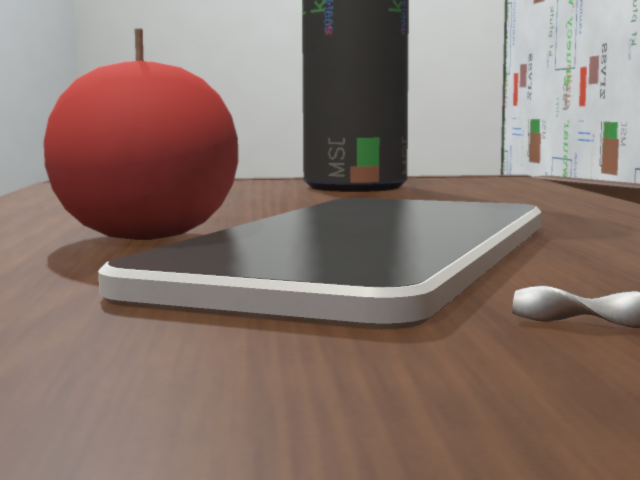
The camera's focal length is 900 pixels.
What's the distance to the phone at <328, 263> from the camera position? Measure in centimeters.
19.7 cm
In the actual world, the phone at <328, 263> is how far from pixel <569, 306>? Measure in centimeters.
5.2 cm
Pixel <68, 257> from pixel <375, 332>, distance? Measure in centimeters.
11.9 cm
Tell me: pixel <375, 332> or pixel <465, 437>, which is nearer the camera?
pixel <465, 437>
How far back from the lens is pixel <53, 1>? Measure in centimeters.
382.5 cm
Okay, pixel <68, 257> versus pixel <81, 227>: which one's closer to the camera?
pixel <68, 257>
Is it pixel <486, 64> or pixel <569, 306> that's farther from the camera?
pixel <486, 64>
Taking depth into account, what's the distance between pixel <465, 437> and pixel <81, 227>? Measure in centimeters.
22.9 cm
